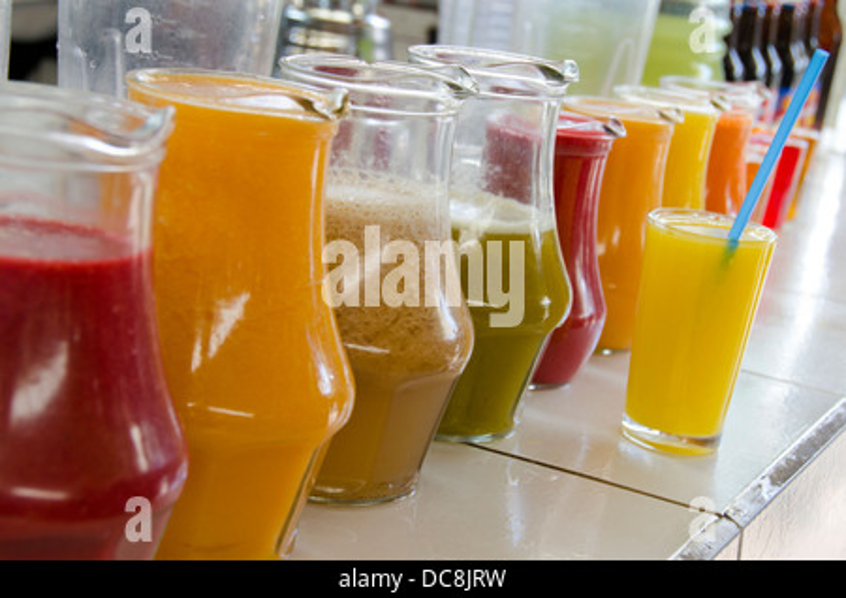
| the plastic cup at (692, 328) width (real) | 70 millimeters. |
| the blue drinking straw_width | 7 millimeters. |
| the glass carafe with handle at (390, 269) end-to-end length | 239 millimeters. |
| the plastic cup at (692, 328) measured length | 152 millimeters. |
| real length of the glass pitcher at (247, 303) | 239 millimeters. |
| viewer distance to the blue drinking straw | 1227 millimeters. |
